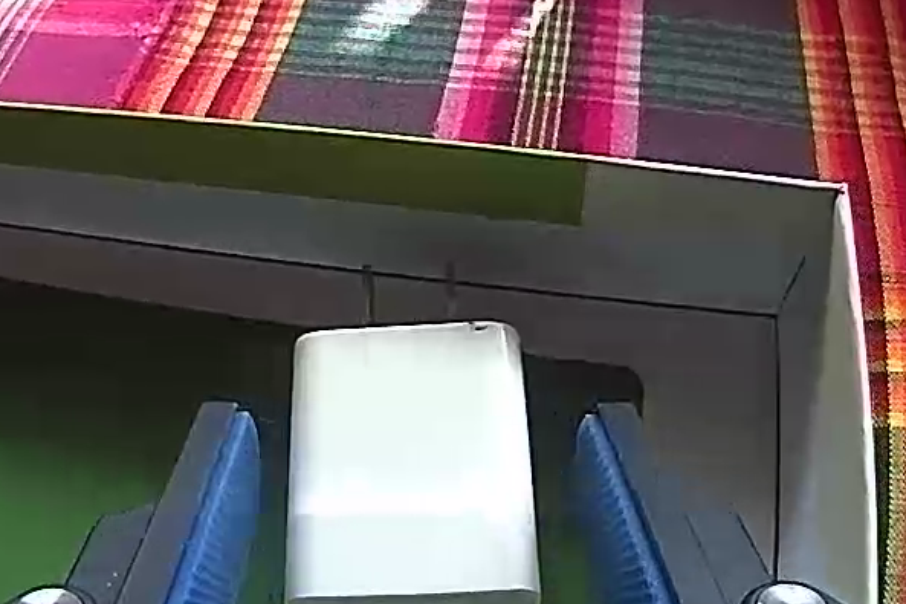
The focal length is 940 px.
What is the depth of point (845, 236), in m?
0.12
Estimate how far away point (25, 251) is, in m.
0.17
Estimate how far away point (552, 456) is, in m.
0.14
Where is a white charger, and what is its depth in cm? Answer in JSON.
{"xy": [410, 454], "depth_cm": 11.9}
